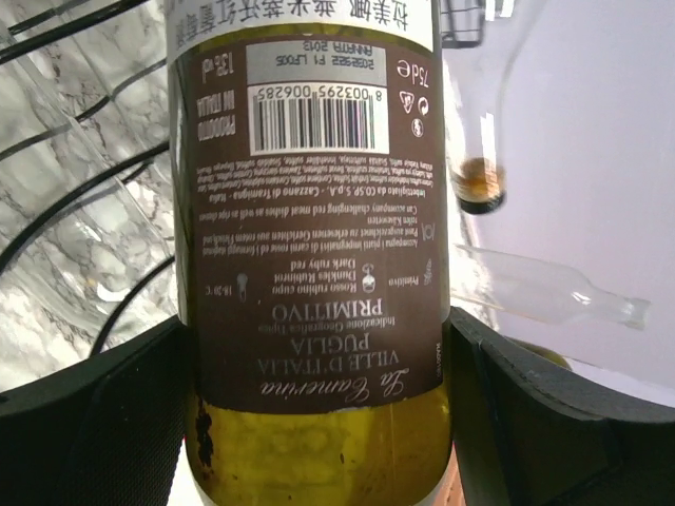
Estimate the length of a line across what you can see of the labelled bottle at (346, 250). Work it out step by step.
Physical span ~ 6.8 cm
Edges: (177, 256), (447, 248)
Span in pixels = sqrt((447 - 177)**2 + (256 - 248)**2) = 270 px
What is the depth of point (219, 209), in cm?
10.1
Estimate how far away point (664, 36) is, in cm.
38.9
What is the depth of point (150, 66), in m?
0.259
